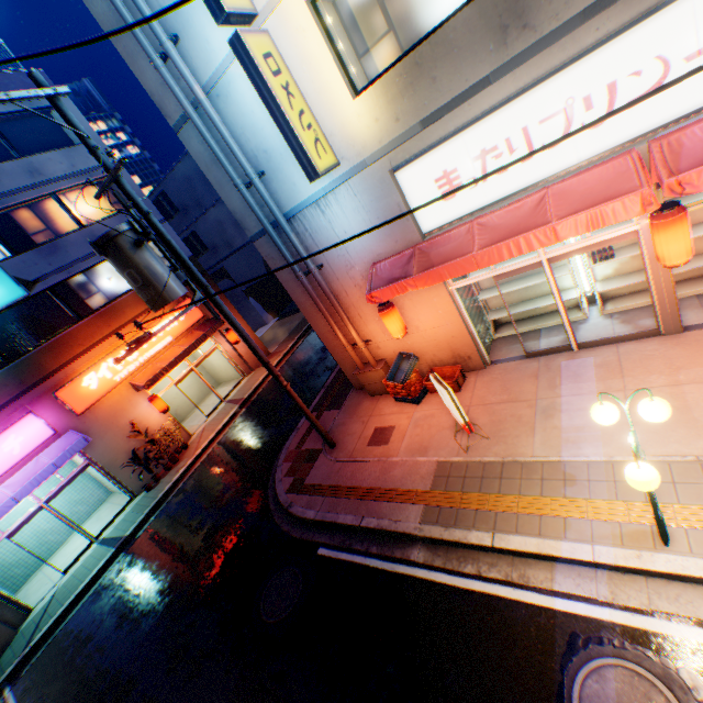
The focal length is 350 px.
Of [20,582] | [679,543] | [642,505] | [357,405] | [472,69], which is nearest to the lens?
[679,543]

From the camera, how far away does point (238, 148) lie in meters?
7.90

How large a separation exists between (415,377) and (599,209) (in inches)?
213

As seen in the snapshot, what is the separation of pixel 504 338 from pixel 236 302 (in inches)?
883

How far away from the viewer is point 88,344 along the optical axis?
14.1 m

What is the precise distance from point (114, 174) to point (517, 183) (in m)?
7.61

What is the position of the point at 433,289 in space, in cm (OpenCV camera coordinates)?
(195, -148, 839)

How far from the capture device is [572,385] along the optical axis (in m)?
7.31

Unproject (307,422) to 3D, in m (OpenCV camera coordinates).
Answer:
(-1.52, 2.42, 12.02)

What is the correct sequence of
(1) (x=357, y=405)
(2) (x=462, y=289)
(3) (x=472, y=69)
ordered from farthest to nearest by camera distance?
1. (1) (x=357, y=405)
2. (2) (x=462, y=289)
3. (3) (x=472, y=69)

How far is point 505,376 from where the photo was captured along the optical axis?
8594 mm

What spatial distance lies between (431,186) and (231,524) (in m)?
10.2

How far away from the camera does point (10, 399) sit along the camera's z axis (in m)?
12.1

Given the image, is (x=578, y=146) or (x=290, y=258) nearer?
(x=578, y=146)

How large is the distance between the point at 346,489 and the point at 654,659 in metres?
5.67

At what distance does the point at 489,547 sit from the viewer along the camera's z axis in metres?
5.71

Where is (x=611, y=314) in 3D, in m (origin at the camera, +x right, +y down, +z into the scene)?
(6.16, -0.87, 8.34)

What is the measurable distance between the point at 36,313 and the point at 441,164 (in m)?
15.6

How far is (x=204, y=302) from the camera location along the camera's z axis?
317 inches

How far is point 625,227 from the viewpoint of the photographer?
247 inches

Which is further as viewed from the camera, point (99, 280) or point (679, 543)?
point (99, 280)

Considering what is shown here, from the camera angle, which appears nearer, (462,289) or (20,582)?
(462,289)

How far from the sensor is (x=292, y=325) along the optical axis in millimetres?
23422
